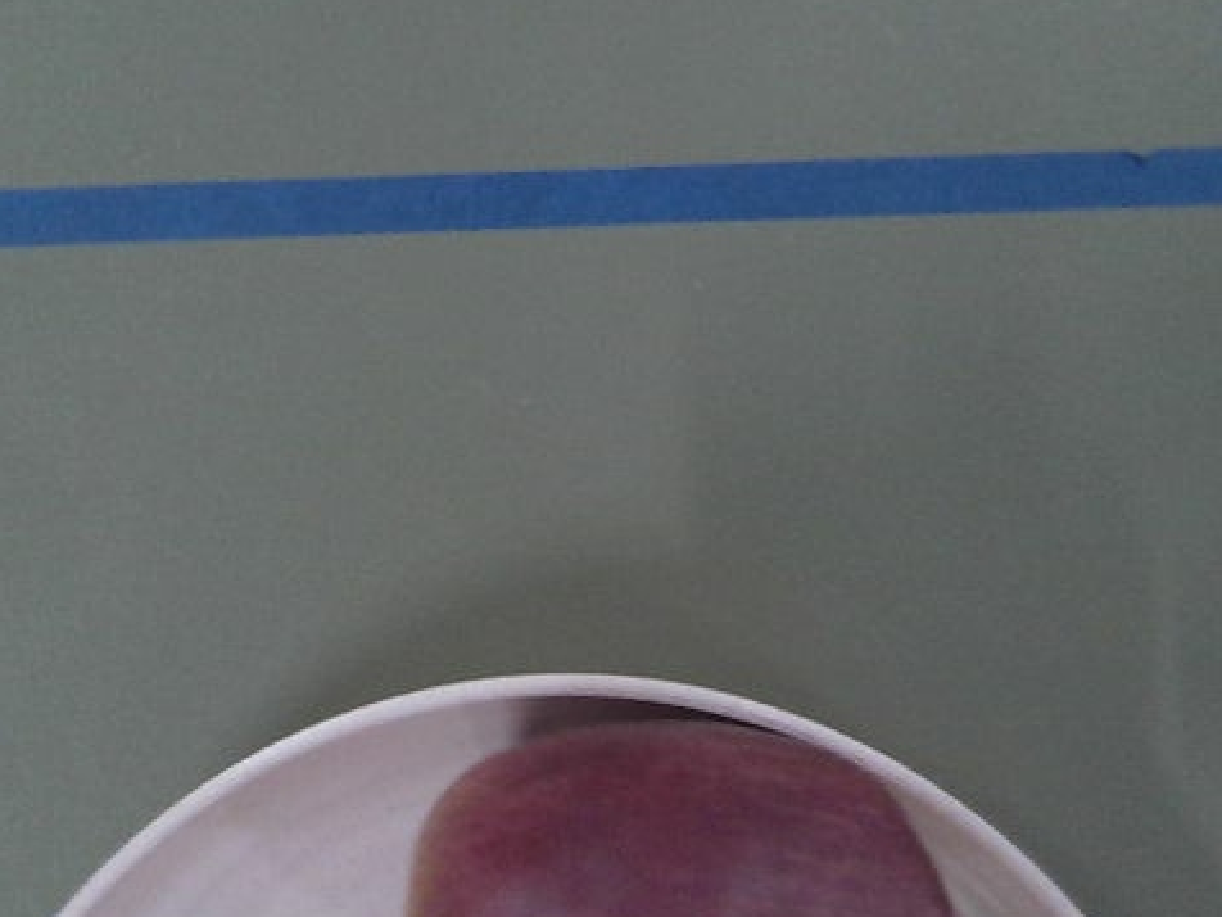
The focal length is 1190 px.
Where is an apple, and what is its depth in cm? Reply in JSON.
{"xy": [655, 877], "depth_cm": 14.3}
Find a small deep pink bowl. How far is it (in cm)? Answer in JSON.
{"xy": [245, 915], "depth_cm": 19.9}
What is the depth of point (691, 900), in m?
0.143
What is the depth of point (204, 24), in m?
0.214
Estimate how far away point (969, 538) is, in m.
0.209
